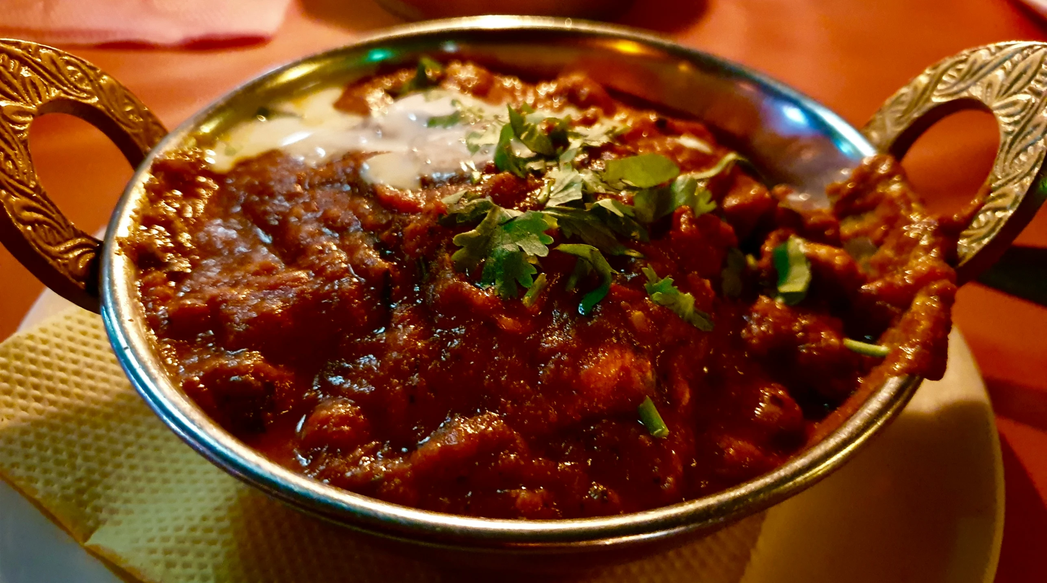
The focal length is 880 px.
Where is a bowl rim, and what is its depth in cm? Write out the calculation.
Location: (421, 519)
Endpoints: (107, 312), (892, 412)
Apparent size = sqrt((892 - 107)^2 + (412 - 312)^2) = 791 px
Actual size: about 12.8 cm
Depth = focal length * actual size / apparent size = 880 * 12.8 / 791 = 14.2 cm
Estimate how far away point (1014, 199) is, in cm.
17.2
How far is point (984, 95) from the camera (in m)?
0.186
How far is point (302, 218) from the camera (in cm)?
18.3
